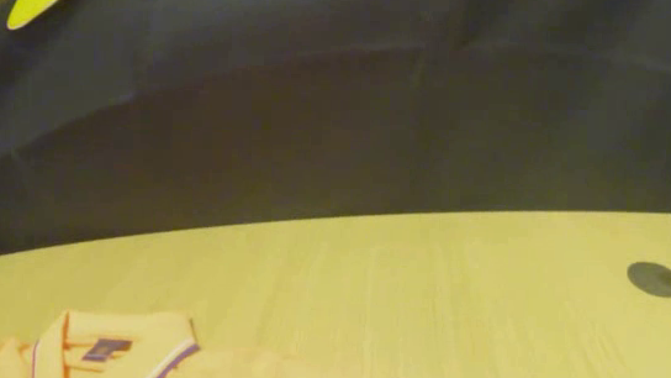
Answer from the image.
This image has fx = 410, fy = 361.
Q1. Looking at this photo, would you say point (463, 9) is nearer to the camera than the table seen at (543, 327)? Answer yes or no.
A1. No.

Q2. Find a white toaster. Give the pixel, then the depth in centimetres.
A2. Not in the image.

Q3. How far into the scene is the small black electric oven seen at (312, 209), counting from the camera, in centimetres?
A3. Not in the image.

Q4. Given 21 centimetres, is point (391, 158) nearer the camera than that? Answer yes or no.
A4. No.

